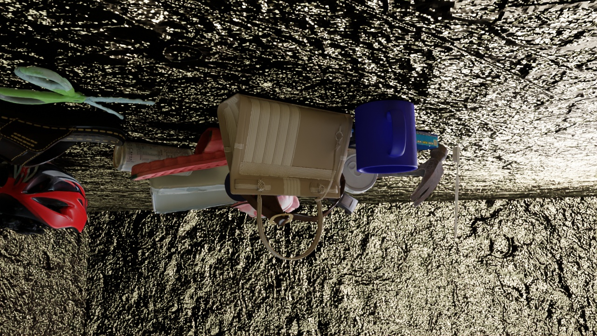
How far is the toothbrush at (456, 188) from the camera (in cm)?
84.1
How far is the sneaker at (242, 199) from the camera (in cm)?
77.9
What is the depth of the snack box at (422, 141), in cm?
72.1
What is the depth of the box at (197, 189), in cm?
96.9
